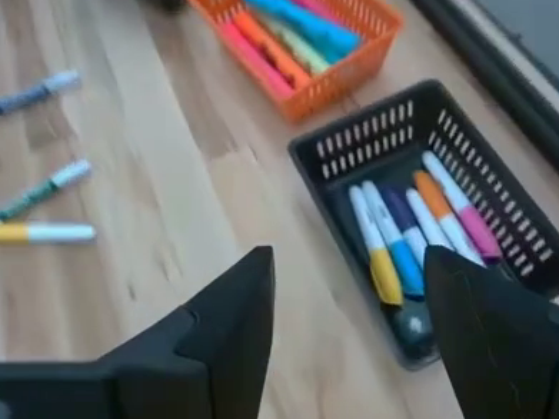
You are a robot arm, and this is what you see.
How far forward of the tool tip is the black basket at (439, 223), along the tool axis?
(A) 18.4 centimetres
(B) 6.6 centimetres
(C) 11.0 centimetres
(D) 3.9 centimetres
A
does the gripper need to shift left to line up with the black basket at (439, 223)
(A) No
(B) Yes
A
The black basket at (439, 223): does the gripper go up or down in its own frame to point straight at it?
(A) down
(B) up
A
